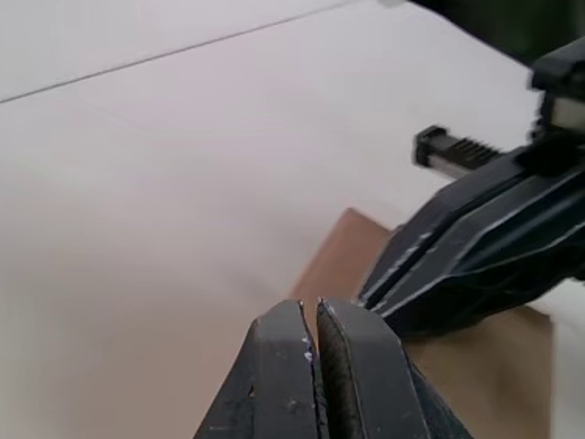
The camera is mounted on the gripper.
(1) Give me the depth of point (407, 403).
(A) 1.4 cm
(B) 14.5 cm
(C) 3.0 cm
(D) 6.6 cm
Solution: (D)
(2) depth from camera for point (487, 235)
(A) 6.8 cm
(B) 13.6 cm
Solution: (B)
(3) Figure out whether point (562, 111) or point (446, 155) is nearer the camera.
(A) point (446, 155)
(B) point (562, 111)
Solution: (B)
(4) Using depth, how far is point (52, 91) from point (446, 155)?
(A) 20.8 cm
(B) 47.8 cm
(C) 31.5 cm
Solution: (A)
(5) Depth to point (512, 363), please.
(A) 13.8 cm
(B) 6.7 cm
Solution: (A)
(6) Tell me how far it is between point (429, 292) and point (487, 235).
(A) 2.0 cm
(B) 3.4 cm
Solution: (A)
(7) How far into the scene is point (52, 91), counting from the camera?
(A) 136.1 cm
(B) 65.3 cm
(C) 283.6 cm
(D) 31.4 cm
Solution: (D)
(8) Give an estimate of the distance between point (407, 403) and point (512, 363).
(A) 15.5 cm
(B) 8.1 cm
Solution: (B)
